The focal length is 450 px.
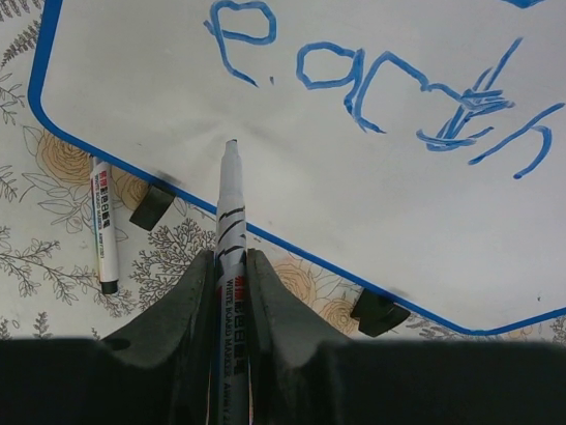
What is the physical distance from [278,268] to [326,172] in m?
0.089

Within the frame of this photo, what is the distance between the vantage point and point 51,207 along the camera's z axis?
22.7 centimetres

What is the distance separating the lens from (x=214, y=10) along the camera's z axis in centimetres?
15.1

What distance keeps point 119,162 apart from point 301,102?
0.099 m

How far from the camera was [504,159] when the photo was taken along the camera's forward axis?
18.8 cm

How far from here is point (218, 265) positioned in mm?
138

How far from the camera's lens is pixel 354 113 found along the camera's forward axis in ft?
0.588

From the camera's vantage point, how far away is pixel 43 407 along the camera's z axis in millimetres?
30

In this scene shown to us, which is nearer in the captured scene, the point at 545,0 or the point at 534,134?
the point at 545,0

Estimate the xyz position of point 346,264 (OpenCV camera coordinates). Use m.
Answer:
(0.035, 0.030, 0.262)

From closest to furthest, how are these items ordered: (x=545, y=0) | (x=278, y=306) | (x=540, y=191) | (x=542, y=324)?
(x=278, y=306) < (x=545, y=0) < (x=540, y=191) < (x=542, y=324)

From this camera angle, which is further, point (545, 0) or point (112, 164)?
point (112, 164)

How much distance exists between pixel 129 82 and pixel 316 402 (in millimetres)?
169

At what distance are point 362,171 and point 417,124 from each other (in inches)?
1.29

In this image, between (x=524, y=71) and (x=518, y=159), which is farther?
(x=518, y=159)

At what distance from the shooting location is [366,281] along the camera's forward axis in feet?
0.893

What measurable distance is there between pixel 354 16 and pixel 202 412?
12.6 centimetres

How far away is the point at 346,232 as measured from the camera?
23.9 cm

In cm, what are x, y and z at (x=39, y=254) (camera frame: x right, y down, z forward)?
(-13.1, 2.3, 22.8)

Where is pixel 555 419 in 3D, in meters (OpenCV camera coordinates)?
(0.019, 0.014, 0.033)

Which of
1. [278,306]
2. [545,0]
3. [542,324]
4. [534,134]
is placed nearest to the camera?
[278,306]

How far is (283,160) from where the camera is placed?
20.4cm

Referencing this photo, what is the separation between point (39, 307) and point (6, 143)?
90 millimetres
